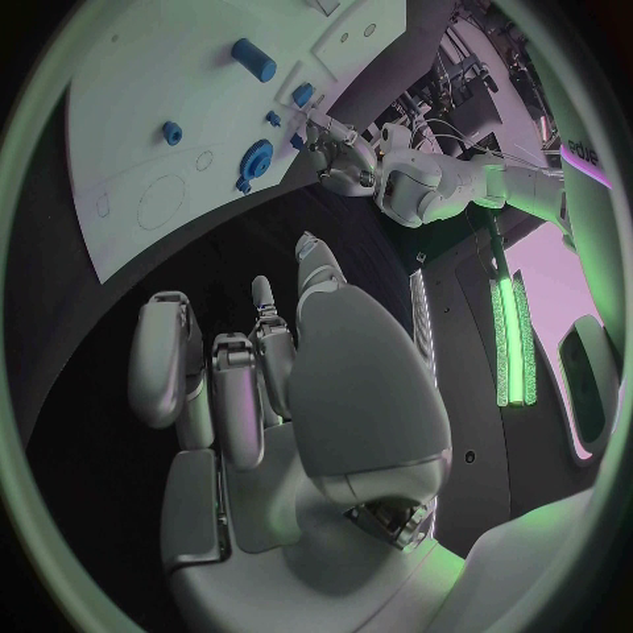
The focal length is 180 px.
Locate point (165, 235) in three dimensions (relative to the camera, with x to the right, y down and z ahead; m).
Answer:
(-0.201, -0.089, 0.186)

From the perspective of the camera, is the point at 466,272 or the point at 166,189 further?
the point at 466,272

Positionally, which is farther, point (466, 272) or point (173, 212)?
point (466, 272)

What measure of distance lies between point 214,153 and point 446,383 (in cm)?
178.7

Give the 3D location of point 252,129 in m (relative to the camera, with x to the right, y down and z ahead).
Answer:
(-0.078, -0.199, 0.178)

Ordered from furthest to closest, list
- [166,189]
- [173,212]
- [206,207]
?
[206,207] → [173,212] → [166,189]

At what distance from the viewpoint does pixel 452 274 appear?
1.876 meters

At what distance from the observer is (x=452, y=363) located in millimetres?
1282

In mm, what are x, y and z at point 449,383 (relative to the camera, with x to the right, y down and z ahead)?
(1181, 460, 1210)

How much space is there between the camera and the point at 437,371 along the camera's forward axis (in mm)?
1377

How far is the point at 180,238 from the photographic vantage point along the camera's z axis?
242 millimetres

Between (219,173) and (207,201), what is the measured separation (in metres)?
0.043

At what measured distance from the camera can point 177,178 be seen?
0.140 metres

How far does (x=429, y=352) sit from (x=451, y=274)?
3.442ft

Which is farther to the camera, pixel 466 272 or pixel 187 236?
pixel 466 272

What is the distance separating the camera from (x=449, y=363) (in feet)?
4.315

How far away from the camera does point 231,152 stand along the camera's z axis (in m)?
0.182

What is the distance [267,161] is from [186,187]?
13.1cm

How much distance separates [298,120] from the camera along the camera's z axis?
23.1 centimetres

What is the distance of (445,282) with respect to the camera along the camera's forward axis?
192.1 cm

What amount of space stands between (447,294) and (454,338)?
0.590 metres

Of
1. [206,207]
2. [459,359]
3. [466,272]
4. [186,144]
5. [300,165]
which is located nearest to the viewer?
[186,144]

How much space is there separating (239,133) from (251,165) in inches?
2.27
